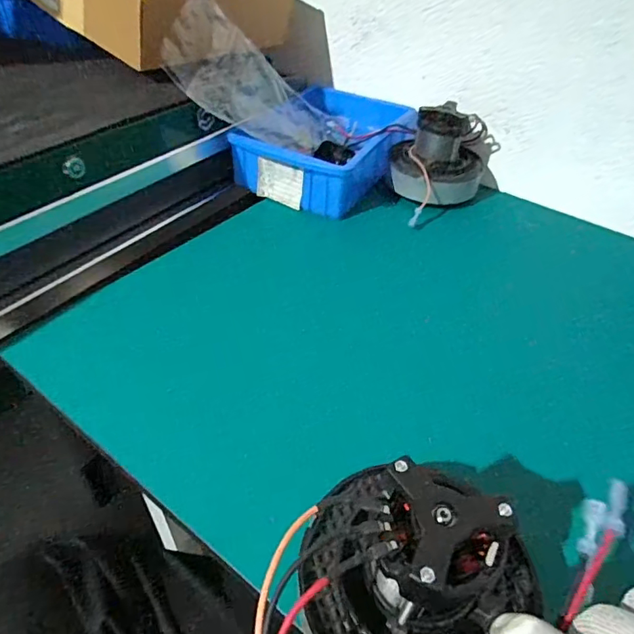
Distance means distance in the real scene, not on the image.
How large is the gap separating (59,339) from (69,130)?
0.701ft

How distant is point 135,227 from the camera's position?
0.578 metres

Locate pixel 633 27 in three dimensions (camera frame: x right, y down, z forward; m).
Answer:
(0.364, -0.333, 0.560)

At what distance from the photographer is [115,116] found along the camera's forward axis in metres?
0.522

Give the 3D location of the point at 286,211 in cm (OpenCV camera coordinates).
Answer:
(-3.9, -13.7, 62.8)

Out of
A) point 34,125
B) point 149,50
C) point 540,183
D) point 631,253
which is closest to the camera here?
point 34,125

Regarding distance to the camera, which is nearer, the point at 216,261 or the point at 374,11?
the point at 216,261

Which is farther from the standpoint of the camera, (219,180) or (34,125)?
(219,180)

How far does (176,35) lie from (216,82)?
0.063m

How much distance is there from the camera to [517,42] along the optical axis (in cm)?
61.2

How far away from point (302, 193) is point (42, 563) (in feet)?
1.510

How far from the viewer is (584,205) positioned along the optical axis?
0.657m

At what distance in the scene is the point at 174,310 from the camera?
54.6 centimetres

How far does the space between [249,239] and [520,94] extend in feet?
1.329

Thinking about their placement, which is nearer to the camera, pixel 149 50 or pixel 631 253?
pixel 149 50

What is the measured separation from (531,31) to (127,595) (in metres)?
0.727

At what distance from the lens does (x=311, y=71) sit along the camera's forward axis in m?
0.780

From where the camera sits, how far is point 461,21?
62.9 centimetres

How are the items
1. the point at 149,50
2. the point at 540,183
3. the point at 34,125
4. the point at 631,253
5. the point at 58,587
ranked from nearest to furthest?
the point at 58,587 < the point at 34,125 < the point at 149,50 < the point at 631,253 < the point at 540,183

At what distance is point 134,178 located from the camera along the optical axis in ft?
1.815

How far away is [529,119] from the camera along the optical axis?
0.650m

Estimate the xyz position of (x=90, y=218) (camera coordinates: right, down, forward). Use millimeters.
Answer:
(-246, -107, 528)
